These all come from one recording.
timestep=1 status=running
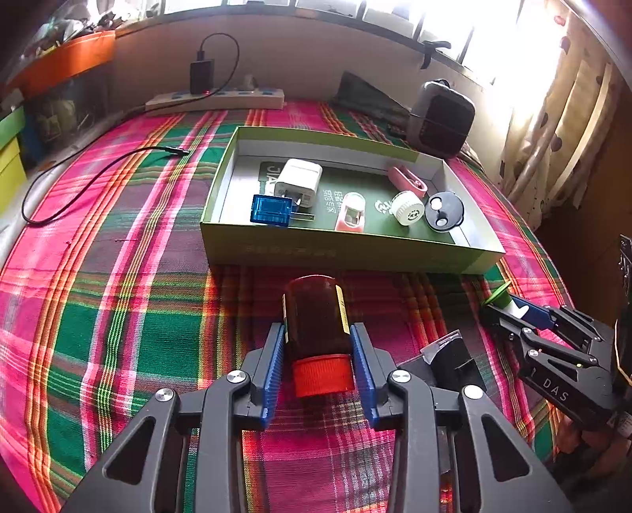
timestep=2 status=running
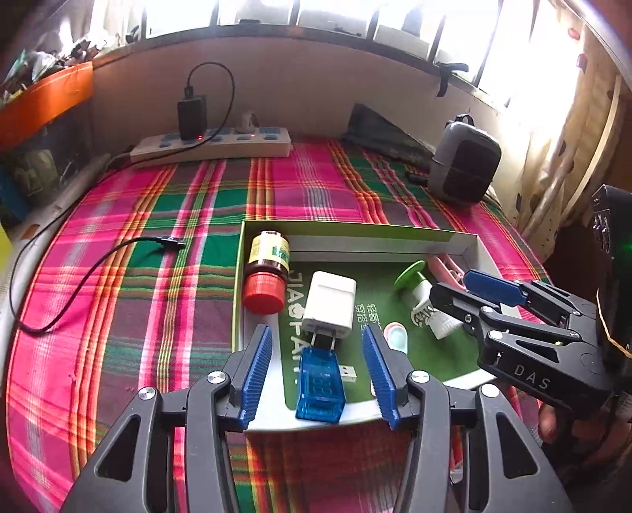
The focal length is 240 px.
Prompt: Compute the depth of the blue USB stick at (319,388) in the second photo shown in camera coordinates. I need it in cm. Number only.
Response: 10.9

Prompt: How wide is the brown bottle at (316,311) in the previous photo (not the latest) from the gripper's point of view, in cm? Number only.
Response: 2.8

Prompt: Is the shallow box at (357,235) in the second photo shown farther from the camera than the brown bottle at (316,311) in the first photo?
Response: Yes.

